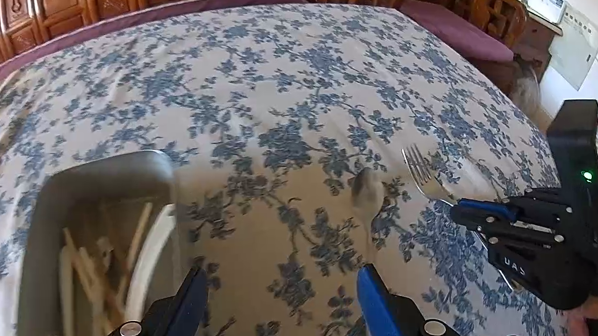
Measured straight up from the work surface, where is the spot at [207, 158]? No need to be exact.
Around 0.00 m.
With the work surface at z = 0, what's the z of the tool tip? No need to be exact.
Around 0.07 m.
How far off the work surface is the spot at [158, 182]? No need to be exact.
Around 0.02 m.
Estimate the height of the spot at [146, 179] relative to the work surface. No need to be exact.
Around 0.03 m.
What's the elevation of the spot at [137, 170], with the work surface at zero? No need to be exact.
Around 0.04 m.
